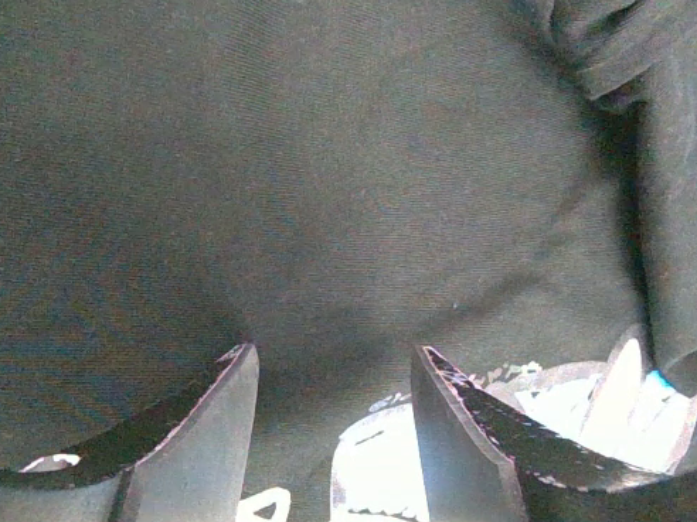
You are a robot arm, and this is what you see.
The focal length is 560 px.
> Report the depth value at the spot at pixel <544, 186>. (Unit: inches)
The depth is 7.1 inches.
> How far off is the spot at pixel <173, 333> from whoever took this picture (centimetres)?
13.4 centimetres.
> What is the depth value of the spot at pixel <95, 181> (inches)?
Approximately 4.6 inches.
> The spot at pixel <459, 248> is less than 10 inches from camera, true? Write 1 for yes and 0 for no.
1
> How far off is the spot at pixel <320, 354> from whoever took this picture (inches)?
Estimated at 6.1 inches.
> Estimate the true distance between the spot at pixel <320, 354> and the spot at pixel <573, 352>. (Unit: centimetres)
Estimated: 10.6 centimetres.
